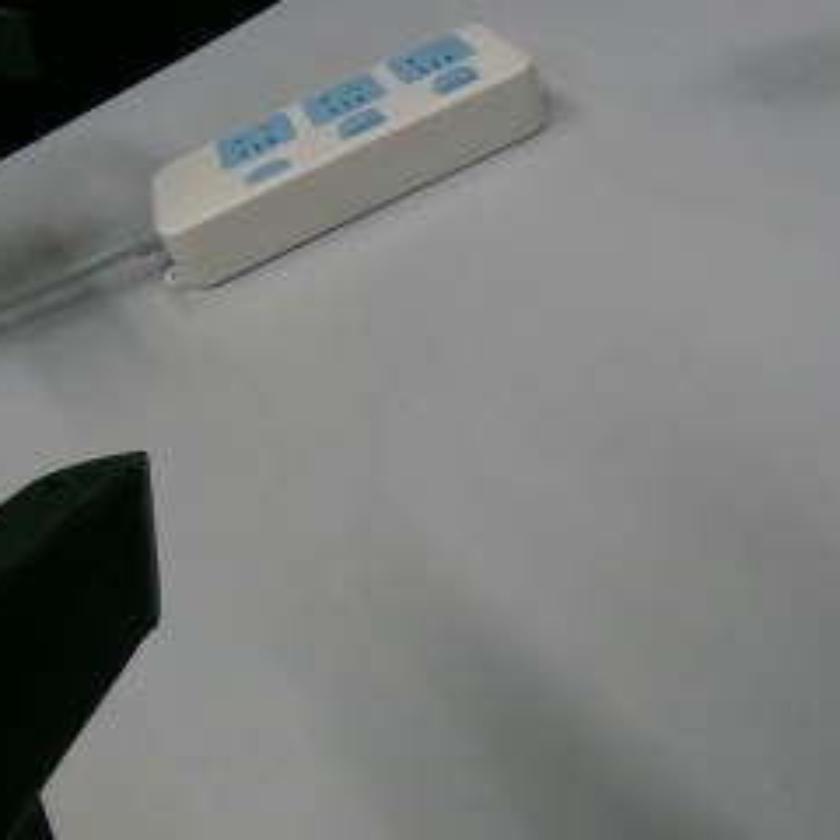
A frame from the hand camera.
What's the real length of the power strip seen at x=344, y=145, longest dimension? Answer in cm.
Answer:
15.9 cm
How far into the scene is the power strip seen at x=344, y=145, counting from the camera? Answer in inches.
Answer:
11.6 in
